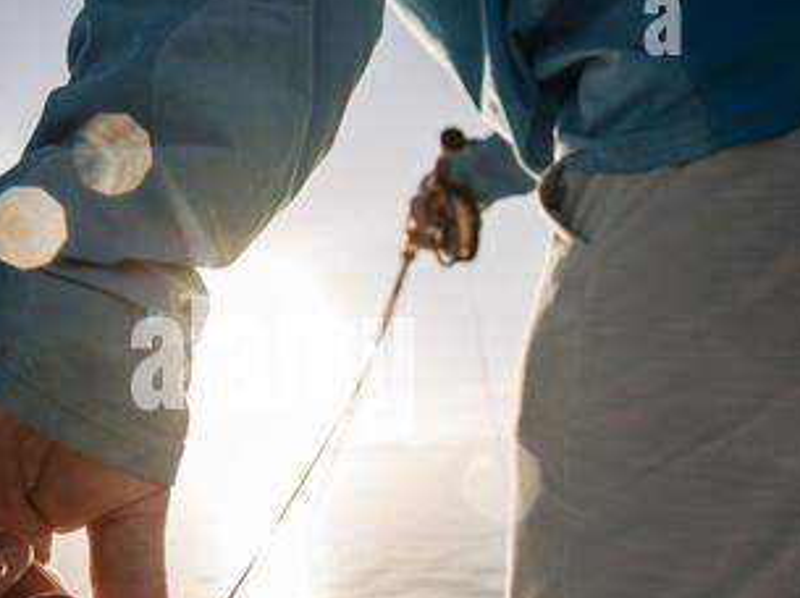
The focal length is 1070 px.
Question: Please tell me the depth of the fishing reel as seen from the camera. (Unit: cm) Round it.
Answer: 104 centimeters

